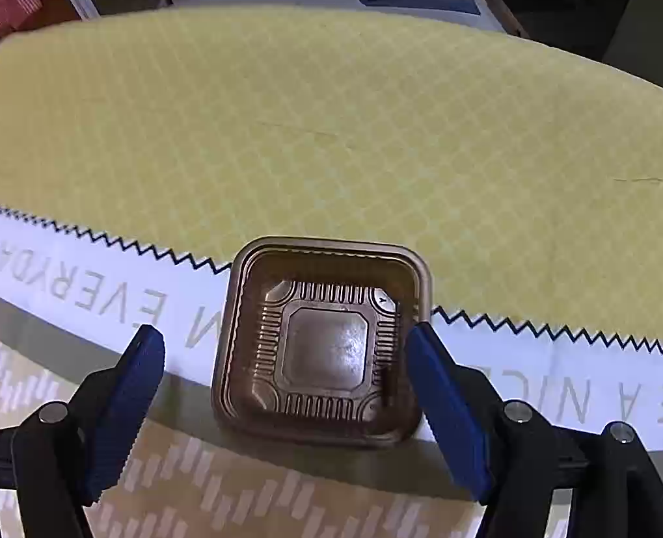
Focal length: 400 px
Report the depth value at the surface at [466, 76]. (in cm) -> 17.4
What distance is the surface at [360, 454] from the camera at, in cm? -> 14.2
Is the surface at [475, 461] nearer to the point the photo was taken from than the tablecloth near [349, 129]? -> yes
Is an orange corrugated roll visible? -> no
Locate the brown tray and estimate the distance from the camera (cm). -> [323, 344], 14.4 cm
